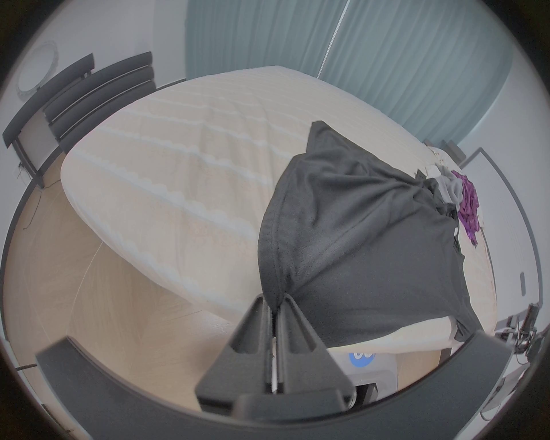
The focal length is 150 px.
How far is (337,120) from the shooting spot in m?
0.382

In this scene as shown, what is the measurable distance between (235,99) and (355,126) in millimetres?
378

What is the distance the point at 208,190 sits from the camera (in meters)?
0.165

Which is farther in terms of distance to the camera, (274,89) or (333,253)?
(274,89)

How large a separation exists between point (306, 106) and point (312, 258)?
44.8cm

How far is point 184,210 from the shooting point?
0.483 feet

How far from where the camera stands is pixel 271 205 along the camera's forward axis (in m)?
0.168

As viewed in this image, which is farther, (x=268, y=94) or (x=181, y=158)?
(x=268, y=94)

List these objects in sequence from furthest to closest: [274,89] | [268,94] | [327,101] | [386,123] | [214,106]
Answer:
[386,123]
[327,101]
[274,89]
[268,94]
[214,106]

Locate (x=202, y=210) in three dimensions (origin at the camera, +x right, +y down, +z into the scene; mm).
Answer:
(-79, -11, 152)

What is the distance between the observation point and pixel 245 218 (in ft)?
0.523

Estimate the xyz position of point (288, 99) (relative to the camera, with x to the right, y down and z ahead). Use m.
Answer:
(0.044, -0.375, 0.382)

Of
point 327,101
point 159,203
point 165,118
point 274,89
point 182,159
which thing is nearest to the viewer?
point 159,203

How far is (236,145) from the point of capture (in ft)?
0.704

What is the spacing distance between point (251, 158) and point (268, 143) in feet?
0.178

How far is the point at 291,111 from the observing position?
33.1 cm

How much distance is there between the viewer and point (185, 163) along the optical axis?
6.92 inches

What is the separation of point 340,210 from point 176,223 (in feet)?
0.625

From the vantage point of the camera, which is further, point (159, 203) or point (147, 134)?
point (147, 134)

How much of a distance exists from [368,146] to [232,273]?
1.464ft

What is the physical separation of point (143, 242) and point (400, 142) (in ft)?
3.046

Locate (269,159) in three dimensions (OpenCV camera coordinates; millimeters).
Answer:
(-7, -90, 213)

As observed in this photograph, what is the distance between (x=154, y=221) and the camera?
5.25 inches
